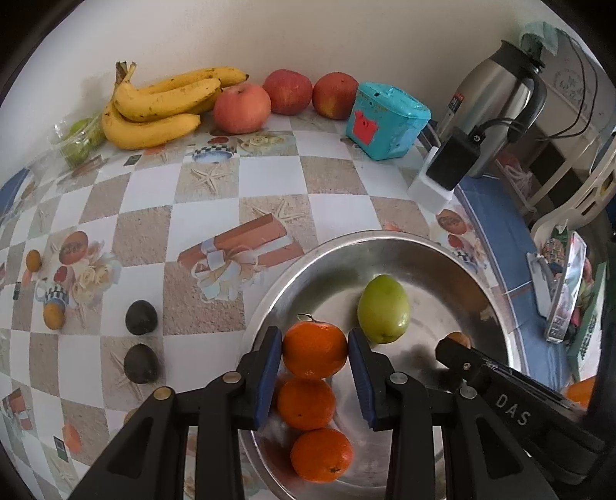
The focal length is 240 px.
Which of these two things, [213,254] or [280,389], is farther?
[213,254]

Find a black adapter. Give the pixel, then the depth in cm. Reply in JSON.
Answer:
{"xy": [454, 159], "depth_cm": 19.6}

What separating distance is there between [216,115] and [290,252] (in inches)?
7.80

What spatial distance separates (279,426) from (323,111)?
0.372 meters

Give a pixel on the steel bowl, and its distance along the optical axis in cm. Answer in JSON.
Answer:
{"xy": [292, 271], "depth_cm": 15.1}

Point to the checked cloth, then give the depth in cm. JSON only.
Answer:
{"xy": [270, 180], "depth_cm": 22.1}

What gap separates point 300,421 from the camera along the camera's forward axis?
0.119 meters

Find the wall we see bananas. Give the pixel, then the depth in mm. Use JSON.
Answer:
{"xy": [161, 109], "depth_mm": 189}

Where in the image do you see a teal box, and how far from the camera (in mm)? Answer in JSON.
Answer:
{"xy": [385, 120], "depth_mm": 216}

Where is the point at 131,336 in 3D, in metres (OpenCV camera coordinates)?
(-0.140, 0.051, 0.139)

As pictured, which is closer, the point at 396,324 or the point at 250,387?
the point at 250,387

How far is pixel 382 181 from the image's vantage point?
0.253 m

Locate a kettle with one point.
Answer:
(496,92)

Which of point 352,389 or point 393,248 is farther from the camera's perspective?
point 393,248

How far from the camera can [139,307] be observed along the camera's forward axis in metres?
0.134

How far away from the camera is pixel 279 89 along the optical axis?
9.65 inches

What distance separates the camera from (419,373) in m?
0.167

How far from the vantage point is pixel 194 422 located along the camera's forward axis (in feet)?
0.206

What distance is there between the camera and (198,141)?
23.5 cm

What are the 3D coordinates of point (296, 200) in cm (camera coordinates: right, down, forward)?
(-1.5, -6.6, 21.5)

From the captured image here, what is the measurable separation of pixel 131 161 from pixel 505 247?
1.706 ft

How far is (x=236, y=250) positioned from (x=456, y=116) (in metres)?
0.384

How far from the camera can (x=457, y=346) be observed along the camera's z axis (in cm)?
13.4
